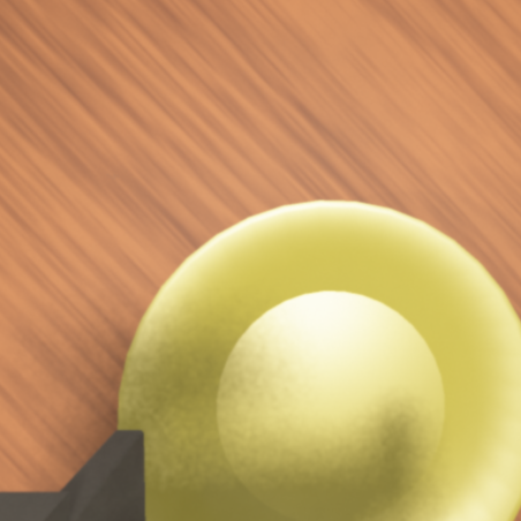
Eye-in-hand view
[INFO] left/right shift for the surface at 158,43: left: 7.8 centimeters
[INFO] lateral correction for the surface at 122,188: left
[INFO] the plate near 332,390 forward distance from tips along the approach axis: 13.0 centimeters
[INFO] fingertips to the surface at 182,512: 13.8 centimeters
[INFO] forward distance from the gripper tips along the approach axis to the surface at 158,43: 15.3 centimeters
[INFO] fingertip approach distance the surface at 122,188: 14.2 centimeters
